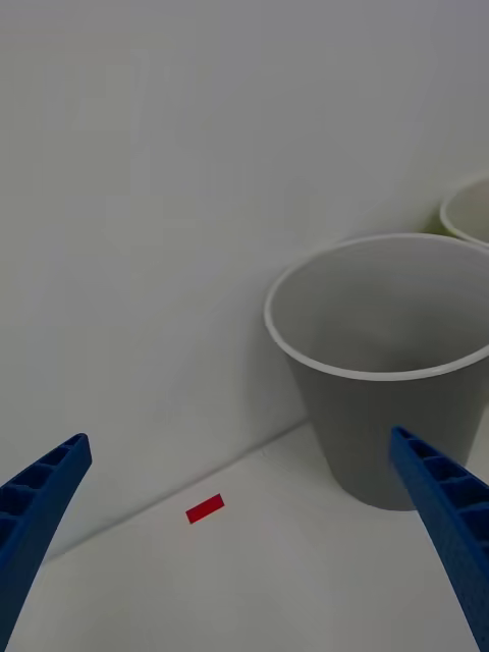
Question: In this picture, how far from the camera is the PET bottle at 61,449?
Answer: I can't see the PET bottle here.

Question: Report the depth value at the gray bin at 392,409.
Answer: About 30.0 cm

